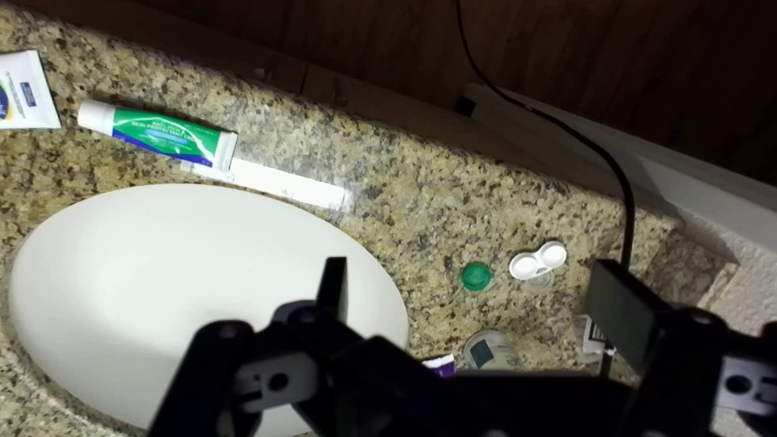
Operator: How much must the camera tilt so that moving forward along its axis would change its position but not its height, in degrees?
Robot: About 65 degrees
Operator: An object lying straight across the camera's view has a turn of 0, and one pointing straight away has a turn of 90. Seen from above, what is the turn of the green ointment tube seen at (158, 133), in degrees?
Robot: About 20 degrees
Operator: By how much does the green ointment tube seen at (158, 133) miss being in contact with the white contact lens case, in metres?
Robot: About 0.294 m
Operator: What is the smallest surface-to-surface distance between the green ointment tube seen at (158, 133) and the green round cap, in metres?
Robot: About 0.253 m
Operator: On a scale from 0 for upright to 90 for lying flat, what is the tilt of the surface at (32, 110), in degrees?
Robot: About 86 degrees
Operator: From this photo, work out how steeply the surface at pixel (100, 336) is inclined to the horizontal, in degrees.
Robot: About 1 degree
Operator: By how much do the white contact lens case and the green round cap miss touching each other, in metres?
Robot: About 0.019 m
